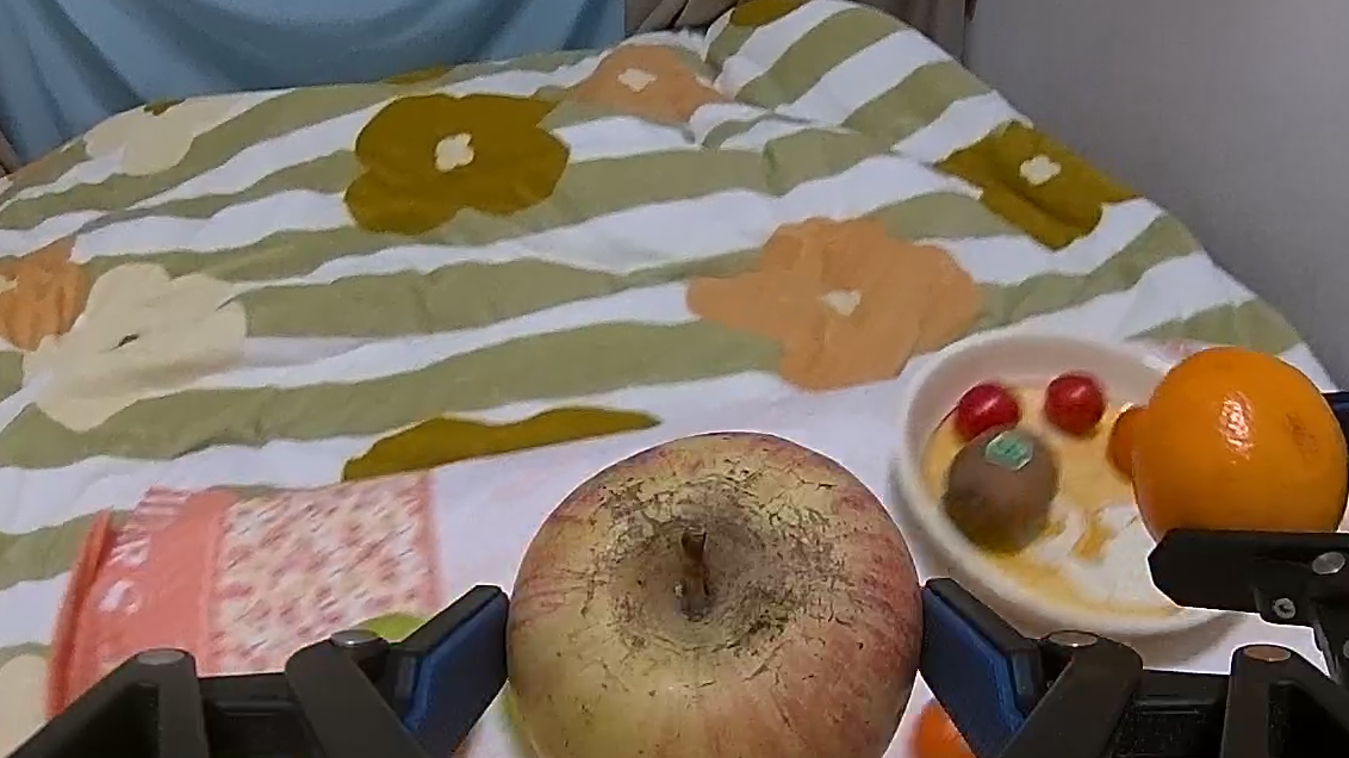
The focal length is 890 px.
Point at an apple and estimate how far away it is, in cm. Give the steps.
Position in the image: (714, 632)
Edge pixels: (508, 638), (920, 638)
Size in pixels = 920 - 508 = 412 px
Physical size ≈ 6.3 cm
Distance from the camera = focal length × physical size / size in pixels = 890 × 6.3 / 412 = 13.6 cm
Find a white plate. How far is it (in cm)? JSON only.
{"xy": [1018, 352], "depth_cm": 46.5}
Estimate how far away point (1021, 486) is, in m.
0.374
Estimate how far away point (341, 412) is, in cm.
72.5
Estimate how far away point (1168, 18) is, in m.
1.065
